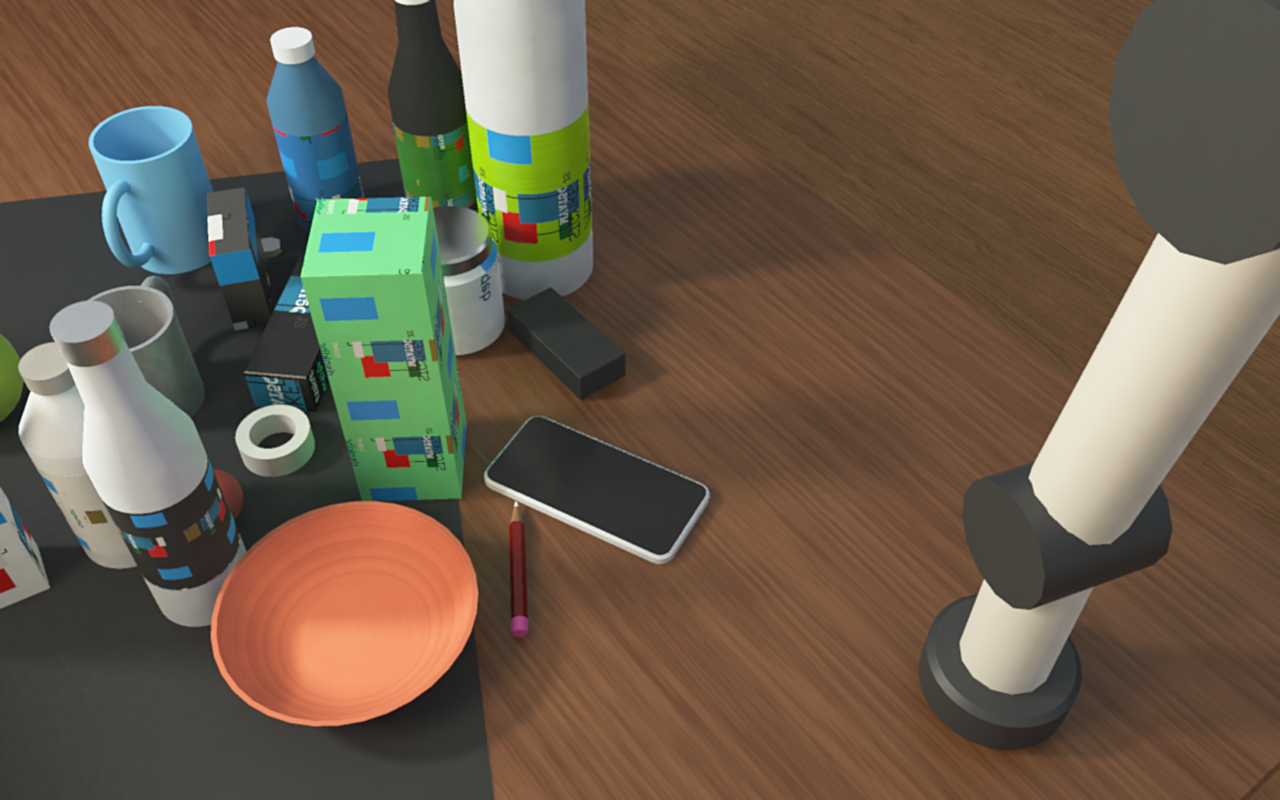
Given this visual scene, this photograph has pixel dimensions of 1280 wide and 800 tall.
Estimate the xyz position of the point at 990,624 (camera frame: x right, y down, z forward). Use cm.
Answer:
(18.9, 12.1, 63.2)

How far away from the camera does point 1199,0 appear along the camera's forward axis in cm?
27.1

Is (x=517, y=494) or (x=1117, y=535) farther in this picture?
(x=517, y=494)

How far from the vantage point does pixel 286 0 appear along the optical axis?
1252 millimetres

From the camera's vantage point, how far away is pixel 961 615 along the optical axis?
69.5 cm

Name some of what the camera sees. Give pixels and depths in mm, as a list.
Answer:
- mug [153, 189]: 892 mm

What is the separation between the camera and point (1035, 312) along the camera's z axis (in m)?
2.08

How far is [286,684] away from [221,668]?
0.04 m

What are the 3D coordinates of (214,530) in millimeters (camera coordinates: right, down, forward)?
(-248, 76, 684)

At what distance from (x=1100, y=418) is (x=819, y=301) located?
45.0 centimetres

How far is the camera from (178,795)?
2.144 ft

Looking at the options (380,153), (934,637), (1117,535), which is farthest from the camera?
(380,153)

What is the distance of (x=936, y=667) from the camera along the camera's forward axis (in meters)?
0.67

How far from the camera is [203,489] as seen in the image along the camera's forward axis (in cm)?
66.3

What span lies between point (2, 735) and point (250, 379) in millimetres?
274

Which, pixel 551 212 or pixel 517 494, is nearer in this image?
pixel 517 494

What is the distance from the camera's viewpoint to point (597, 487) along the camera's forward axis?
0.79 meters

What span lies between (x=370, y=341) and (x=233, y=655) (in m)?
0.20
